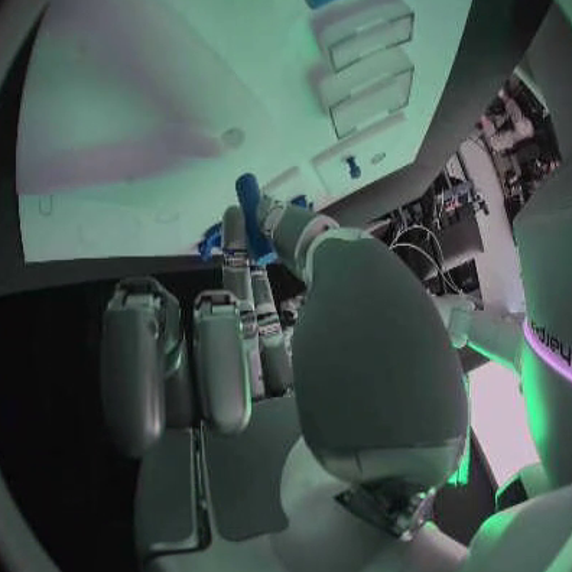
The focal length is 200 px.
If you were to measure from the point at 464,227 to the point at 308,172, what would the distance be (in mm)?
1561

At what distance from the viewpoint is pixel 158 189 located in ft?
0.450

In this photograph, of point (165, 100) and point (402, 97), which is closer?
point (165, 100)

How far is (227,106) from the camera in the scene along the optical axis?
10.1 centimetres

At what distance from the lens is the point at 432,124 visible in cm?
18.2

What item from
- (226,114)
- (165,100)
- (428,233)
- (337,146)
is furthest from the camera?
(428,233)

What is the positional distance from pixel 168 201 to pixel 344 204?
0.327m

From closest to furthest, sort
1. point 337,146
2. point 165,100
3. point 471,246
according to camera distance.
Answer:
1. point 165,100
2. point 337,146
3. point 471,246

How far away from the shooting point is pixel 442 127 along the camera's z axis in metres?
0.191

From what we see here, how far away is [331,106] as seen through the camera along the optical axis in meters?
0.110

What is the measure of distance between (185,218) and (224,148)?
0.313 ft

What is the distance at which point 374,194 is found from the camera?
0.381m

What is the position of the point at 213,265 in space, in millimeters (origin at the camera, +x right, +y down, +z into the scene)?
(-174, -39, 448)

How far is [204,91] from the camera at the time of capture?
3.34 inches

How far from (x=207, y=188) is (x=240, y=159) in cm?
4.1

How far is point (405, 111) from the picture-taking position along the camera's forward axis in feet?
0.486

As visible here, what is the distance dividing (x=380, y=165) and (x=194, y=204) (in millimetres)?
258

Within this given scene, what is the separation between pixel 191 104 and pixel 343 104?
0.321ft

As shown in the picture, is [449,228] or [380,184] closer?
[380,184]

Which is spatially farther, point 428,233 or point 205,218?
point 428,233

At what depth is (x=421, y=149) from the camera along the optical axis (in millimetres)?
243

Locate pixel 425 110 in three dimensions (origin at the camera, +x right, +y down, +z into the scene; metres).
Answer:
(0.156, -0.162, 0.151)

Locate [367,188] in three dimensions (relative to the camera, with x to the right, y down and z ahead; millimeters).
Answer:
(155, -150, 334)
